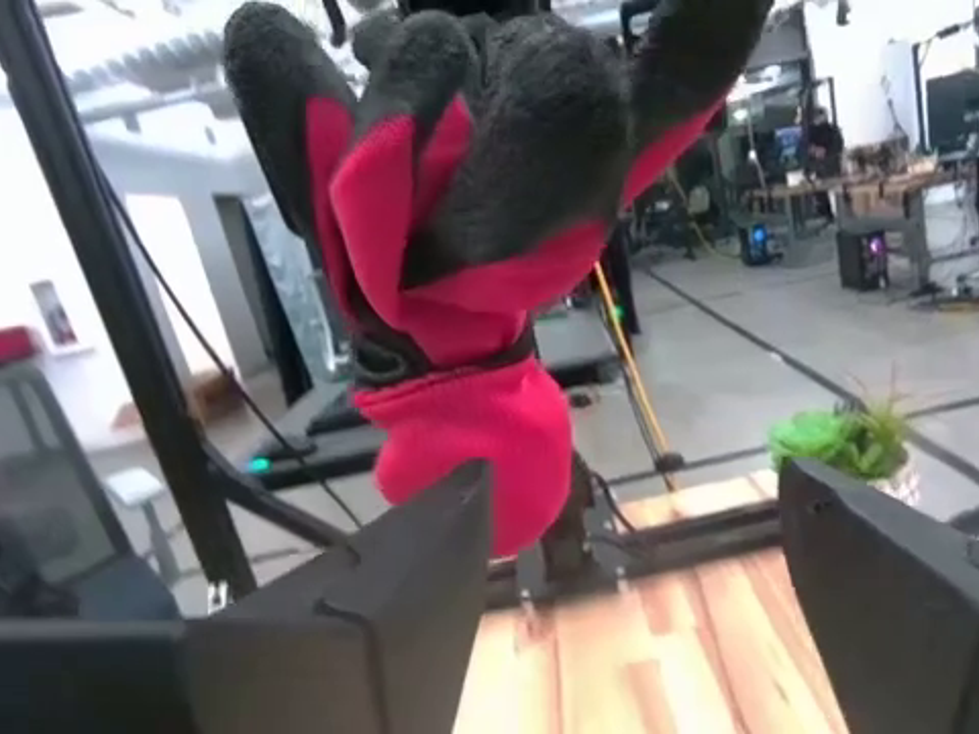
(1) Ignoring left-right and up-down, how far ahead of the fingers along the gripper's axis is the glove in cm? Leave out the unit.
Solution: 4
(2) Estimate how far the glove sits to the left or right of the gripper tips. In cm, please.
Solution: left by 3
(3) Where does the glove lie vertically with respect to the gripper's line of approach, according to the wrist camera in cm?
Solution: up by 5
